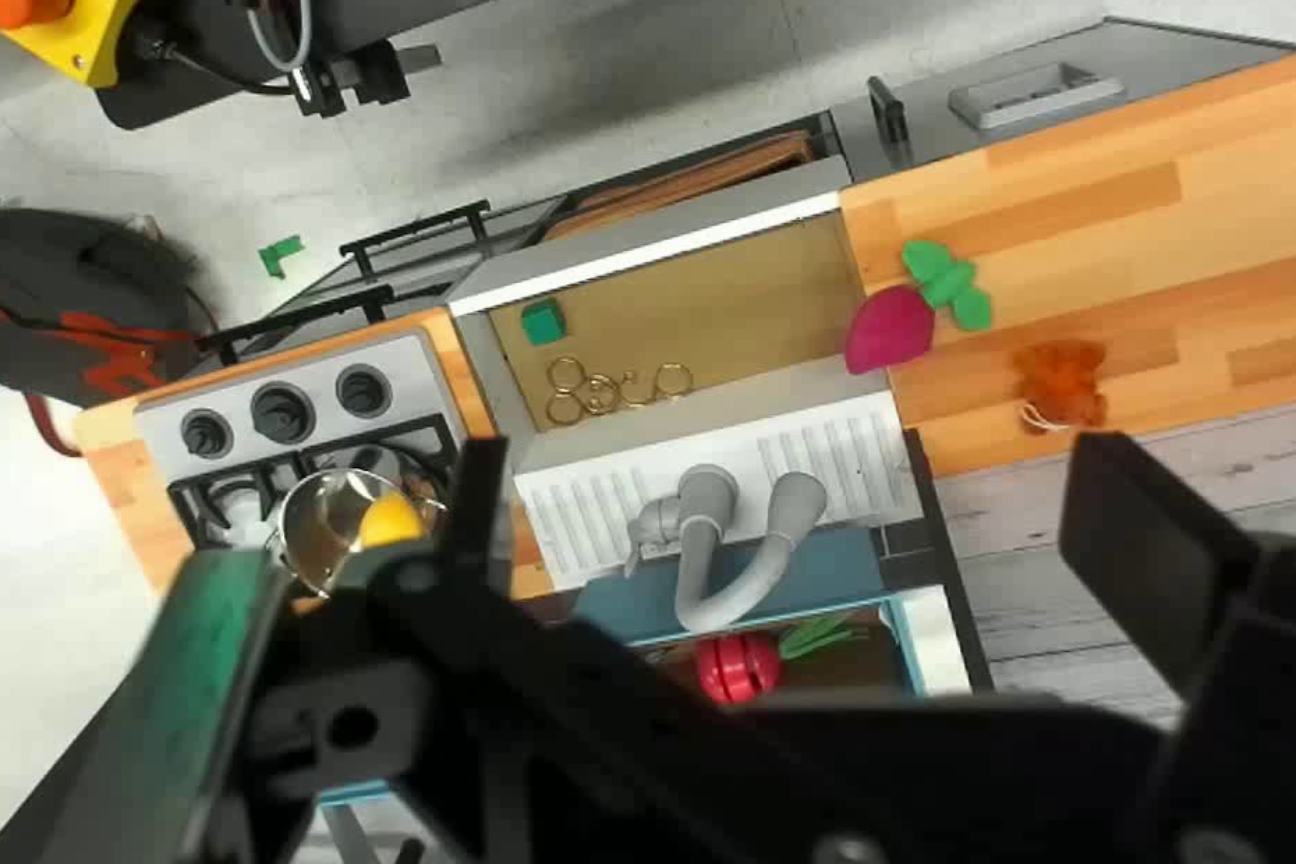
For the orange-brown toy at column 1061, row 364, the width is 2.0 inches.
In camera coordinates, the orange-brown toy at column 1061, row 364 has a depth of 28.7 inches.
